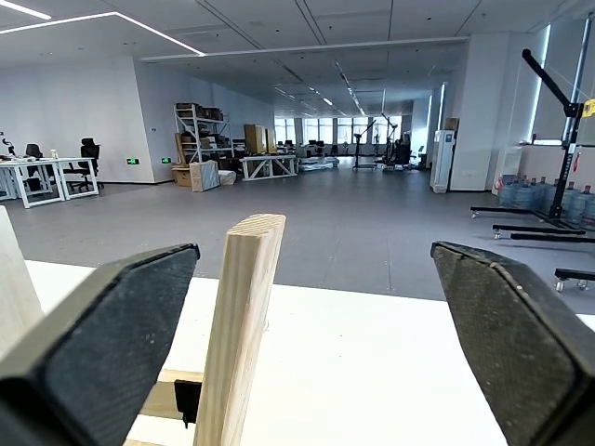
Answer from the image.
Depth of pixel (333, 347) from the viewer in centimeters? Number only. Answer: 38.5
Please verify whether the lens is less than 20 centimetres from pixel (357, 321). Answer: no
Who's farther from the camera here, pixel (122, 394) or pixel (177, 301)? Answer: pixel (177, 301)
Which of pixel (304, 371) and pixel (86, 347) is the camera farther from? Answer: pixel (304, 371)
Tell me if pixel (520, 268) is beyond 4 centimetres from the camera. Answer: yes
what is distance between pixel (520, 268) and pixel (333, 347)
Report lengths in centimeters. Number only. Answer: 35.1
